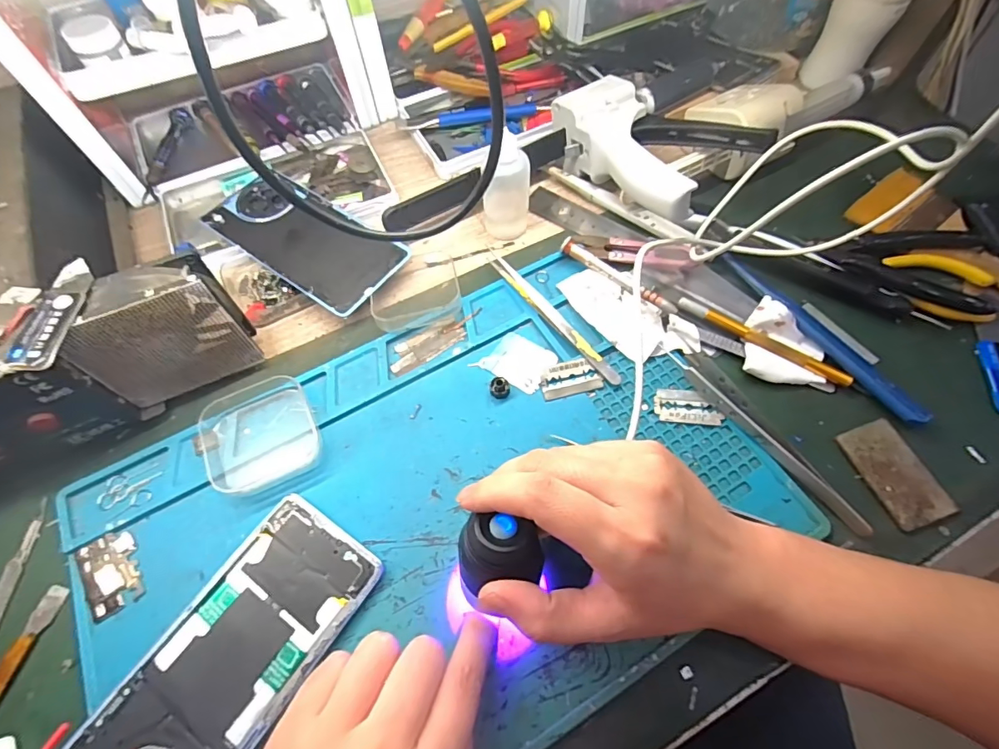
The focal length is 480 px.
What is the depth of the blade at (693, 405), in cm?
30.2
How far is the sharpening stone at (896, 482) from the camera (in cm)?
27.8
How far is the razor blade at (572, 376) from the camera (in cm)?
31.3
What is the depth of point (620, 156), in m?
0.330
